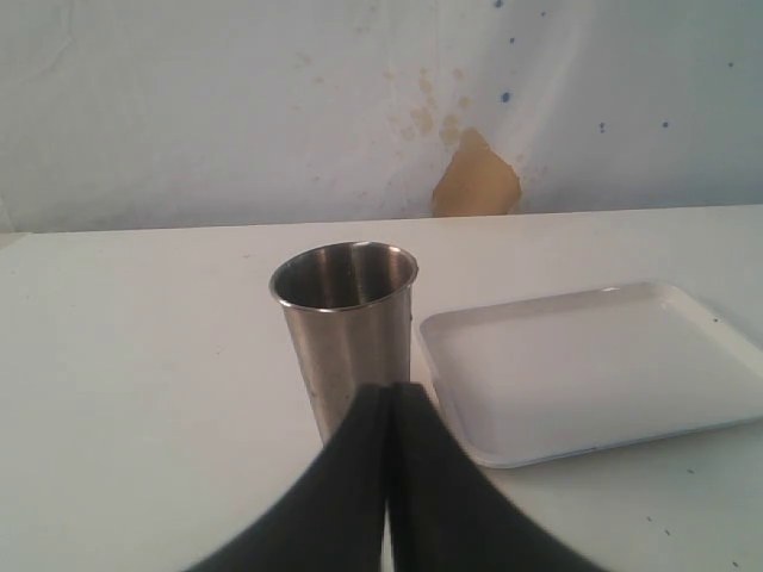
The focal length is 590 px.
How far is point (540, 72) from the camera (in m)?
0.658
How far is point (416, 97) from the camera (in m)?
0.678
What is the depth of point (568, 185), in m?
0.718
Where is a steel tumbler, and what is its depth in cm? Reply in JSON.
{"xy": [345, 317], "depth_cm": 30.1}
